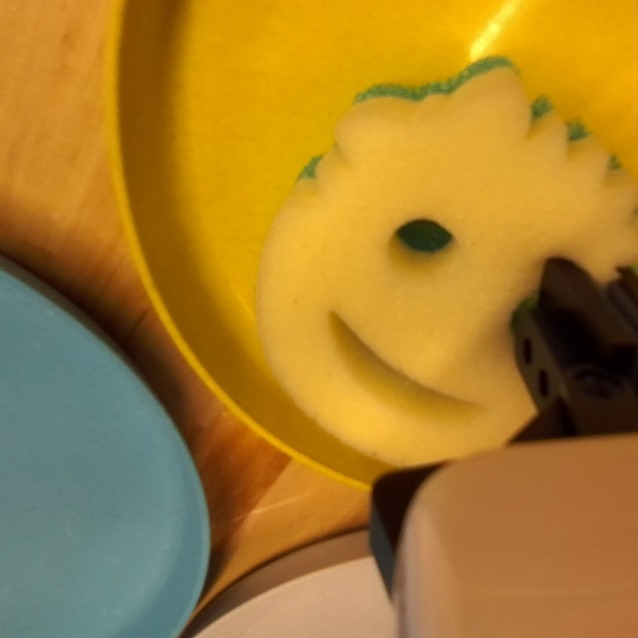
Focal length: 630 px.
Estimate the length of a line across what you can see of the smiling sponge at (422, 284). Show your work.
Actual span ≈ 9.5 cm
Opposite edges: (320, 425), (551, 109)
Span in the image = √((551 - 320)² + (425 - 109)²) = 391 px
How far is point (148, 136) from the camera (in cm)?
16.0
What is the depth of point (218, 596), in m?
0.268
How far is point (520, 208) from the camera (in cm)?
13.9
